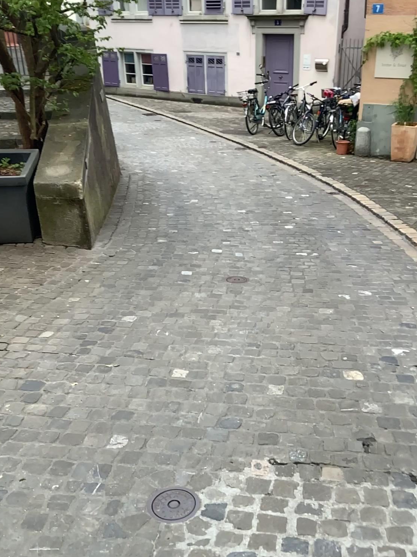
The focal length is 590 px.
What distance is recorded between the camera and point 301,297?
4197 millimetres

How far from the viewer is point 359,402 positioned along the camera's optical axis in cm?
282

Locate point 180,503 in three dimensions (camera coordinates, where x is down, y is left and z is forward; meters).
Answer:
(0.82, 0.10, 2.15)

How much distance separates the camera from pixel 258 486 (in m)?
2.23

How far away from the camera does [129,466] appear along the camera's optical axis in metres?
2.37

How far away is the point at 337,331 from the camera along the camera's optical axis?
11.9ft

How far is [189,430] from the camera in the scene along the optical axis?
8.57ft

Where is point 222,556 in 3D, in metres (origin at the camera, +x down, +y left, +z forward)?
(0.90, -0.05, 1.91)

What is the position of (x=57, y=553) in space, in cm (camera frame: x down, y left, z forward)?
(90, 49, 194)

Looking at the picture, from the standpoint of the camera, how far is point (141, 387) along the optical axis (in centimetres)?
297

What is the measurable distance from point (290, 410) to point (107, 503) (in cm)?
97

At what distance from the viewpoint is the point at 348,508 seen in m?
2.09

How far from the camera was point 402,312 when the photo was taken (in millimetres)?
3906

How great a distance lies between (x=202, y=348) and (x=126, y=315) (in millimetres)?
709

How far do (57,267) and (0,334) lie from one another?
133cm

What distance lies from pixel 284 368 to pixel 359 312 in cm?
100
